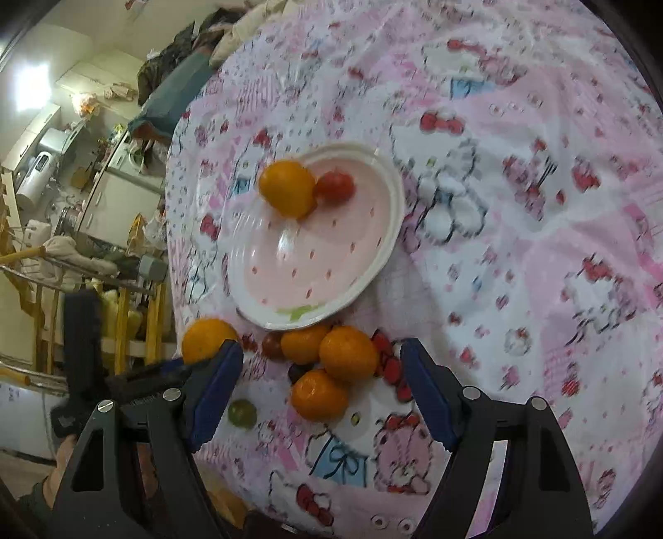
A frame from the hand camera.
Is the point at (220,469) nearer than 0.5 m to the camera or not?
yes
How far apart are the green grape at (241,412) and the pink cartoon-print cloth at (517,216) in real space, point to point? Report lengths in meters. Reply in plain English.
Around 0.295 m, point to point.
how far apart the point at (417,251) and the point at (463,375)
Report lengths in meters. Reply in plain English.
Straight line: 0.093 m.
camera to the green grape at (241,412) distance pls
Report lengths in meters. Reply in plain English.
0.219 m, roughly.
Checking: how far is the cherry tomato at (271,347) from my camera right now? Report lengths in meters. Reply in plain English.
0.223 m, roughly.
